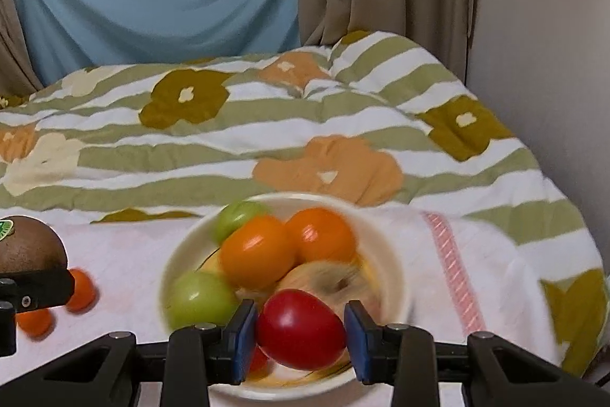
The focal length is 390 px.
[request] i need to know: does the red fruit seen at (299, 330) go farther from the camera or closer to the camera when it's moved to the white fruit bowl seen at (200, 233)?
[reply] farther
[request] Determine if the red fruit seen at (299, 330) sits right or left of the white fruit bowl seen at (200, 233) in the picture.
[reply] right
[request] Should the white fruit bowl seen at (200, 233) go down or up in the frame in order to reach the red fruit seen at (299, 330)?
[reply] down
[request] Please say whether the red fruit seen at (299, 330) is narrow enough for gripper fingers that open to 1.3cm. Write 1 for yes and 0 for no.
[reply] 0
